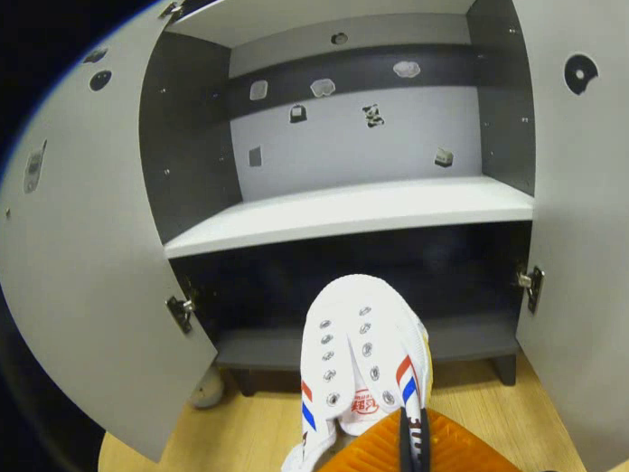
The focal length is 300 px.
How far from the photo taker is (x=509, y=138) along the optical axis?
11.94 inches

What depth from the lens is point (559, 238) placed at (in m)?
0.180

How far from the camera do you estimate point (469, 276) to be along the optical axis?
1.419 ft

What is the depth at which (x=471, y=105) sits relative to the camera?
16.48 inches

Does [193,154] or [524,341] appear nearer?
[524,341]

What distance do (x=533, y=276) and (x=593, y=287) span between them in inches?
3.98

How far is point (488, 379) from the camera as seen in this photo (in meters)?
0.320

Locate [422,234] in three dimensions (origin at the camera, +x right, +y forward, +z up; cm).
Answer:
(19.8, 50.6, 0.5)

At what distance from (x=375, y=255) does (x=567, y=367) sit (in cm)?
40.8

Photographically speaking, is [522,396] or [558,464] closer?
[558,464]

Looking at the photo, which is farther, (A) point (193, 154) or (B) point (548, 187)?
(A) point (193, 154)

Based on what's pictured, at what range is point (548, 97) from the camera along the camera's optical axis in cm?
16.5

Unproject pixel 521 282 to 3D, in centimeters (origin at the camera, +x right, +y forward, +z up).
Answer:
(22.0, 24.9, -5.3)

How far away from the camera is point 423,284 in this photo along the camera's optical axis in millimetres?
447

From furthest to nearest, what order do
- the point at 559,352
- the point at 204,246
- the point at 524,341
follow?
the point at 204,246 → the point at 524,341 → the point at 559,352

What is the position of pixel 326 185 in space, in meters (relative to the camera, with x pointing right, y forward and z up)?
(0.019, 0.545, 0.108)

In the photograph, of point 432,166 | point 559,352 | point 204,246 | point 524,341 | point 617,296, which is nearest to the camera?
point 617,296

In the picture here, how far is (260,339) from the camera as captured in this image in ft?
1.368

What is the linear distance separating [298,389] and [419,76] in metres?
0.652

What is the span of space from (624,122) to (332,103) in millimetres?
473

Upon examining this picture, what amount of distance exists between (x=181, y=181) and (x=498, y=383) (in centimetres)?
60.1

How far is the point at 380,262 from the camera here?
21.25 inches

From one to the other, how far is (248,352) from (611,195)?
464 mm
